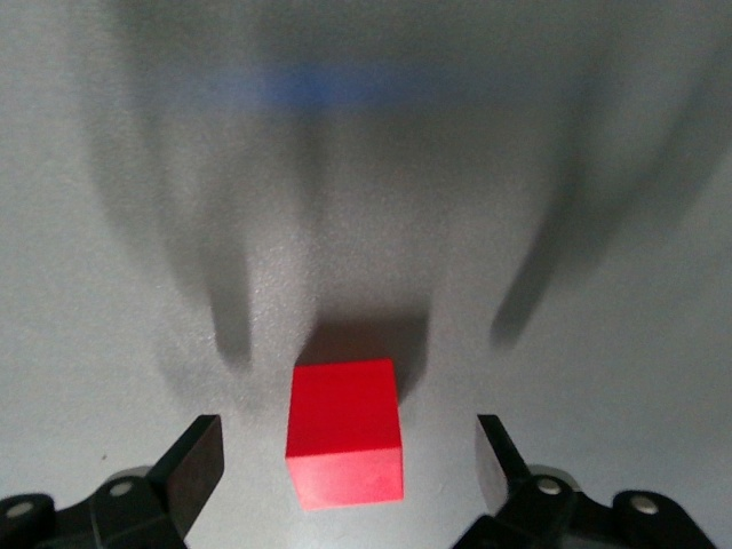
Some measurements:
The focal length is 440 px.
Operator: Now determine: the point at 408,312 or the point at 459,526, which is farther from the camera?
Robot: The point at 459,526
Operator: How far into the scene is the point at 698,185, counting from the camera? Roughly is fine.
Robot: 5 inches
Operator: Not the pixel distance, the real one: how far is the point at 698,185 from the point at 459,526? Roughly is fine.
Robot: 9 inches
Operator: Tell me how far it is between the point at 64,118 and the point at 408,312. Roughly is fine.
Robot: 4 inches
Operator: Estimate the distance between the camera and the point at 64,118. Roughly is fine.
Robot: 4 inches
Operator: What's the distance from my viewpoint to the point at 33,136? Roughly is fine.
Robot: 4 inches
